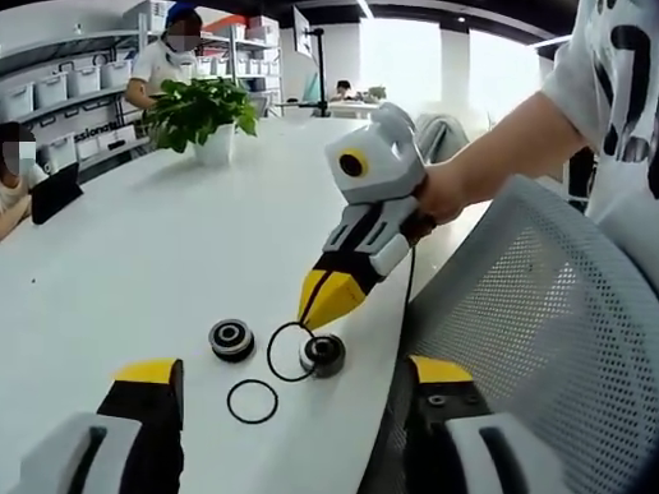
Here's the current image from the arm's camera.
The distance between the lens and the spot at (x=442, y=188) is 24 cm.
As far as I can tell, the spot at (x=399, y=92) is 441 cm from the camera.
In this photo, of the spot at (x=517, y=217) and the spot at (x=203, y=211), the more distant one is the spot at (x=203, y=211).
Between the spot at (x=480, y=400) and the spot at (x=106, y=121), the object deeper in the scene is the spot at (x=106, y=121).
Looking through the camera, the spot at (x=508, y=86) is about 351 cm away.
Going straight from the spot at (x=399, y=92) to the spot at (x=517, y=217) covers 525 cm.
Measured in 3D, the distance from the spot at (x=442, y=188) to the spot at (x=480, y=400) is 21 cm.
